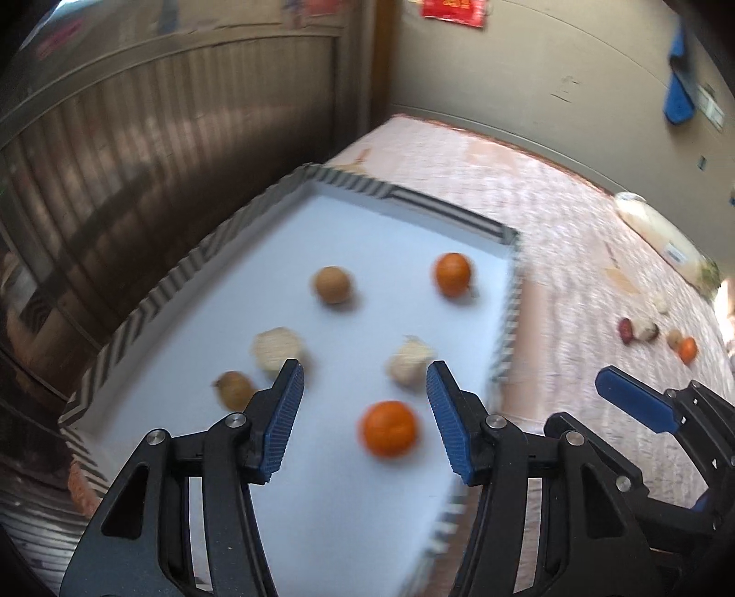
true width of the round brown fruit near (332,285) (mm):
26
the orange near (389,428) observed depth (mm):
126
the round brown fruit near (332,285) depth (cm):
18.7
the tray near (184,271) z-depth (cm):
18.0
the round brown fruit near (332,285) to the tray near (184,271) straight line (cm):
11.4
